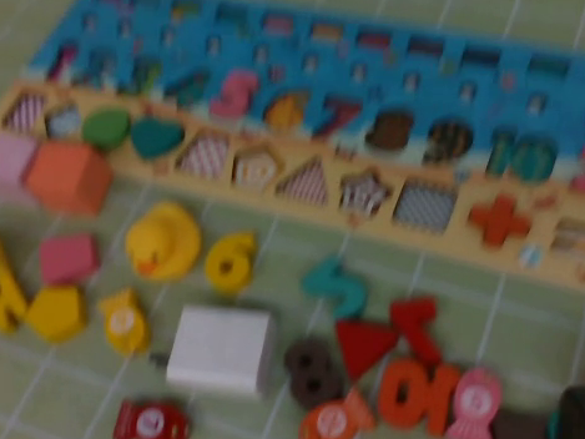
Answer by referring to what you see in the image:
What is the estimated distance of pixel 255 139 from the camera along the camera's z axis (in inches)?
21.11

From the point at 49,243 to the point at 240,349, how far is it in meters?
0.166

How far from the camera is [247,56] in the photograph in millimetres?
585

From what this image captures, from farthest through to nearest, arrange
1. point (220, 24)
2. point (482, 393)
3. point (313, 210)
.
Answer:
point (220, 24) → point (313, 210) → point (482, 393)

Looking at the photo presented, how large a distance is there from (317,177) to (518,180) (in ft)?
0.427

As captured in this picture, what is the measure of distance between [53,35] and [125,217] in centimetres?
20.7

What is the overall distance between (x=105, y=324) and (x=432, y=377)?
0.197 metres

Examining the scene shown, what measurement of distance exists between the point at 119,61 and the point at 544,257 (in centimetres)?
36.0

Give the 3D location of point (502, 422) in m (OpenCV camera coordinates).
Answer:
(0.110, 0.106, 0.393)

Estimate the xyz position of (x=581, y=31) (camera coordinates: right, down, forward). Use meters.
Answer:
(0.210, -0.137, 0.552)

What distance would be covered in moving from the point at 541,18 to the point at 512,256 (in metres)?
0.213

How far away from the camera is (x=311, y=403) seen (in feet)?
1.359

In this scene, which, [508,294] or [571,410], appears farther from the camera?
[508,294]

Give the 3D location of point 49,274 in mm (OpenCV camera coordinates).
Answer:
(-157, 36, 491)

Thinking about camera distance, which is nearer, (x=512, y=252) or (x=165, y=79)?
(x=512, y=252)

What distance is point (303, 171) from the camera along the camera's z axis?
514mm

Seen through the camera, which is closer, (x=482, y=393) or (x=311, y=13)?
(x=482, y=393)

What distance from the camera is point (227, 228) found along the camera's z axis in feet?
1.645

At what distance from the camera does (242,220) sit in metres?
0.503

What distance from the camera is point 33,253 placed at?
52.0cm

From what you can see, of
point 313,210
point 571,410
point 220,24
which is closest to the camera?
point 571,410

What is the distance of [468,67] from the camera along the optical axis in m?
0.542

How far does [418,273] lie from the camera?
0.461 metres
